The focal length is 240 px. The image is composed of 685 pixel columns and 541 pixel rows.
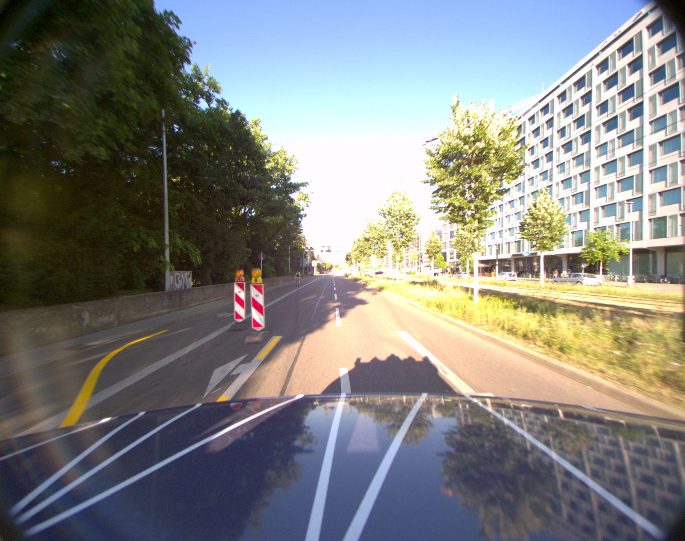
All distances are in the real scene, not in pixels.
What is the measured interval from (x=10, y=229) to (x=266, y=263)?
17748 mm

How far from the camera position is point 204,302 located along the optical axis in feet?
35.8

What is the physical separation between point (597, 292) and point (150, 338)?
2038 centimetres

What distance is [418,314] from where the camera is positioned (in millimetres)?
8636

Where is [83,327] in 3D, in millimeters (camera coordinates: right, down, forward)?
(-6125, 1273, 5667)

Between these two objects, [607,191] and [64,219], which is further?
[607,191]

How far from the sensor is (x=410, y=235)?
17.5 meters

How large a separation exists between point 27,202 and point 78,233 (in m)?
2.12

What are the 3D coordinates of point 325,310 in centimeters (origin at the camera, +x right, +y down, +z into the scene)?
(-75, 154, 999)

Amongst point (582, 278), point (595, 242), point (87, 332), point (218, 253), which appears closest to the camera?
point (87, 332)

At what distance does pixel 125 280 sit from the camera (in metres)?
9.25

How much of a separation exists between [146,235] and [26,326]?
5.47 metres

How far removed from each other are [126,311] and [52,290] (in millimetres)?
1642

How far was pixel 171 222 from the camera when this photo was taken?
34.6 ft

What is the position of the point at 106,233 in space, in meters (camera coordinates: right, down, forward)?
(-6.97, -1.17, 7.07)

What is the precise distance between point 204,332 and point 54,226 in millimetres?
4417

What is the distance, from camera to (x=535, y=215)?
17.7 metres

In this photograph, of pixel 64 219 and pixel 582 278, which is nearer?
pixel 64 219

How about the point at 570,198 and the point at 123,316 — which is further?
the point at 570,198

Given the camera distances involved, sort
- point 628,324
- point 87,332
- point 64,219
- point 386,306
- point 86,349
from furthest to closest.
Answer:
point 386,306 > point 64,219 > point 628,324 > point 87,332 > point 86,349

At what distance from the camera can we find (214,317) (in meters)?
9.07

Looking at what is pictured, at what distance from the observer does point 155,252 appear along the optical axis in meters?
9.89

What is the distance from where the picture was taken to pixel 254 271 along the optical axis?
2171 centimetres
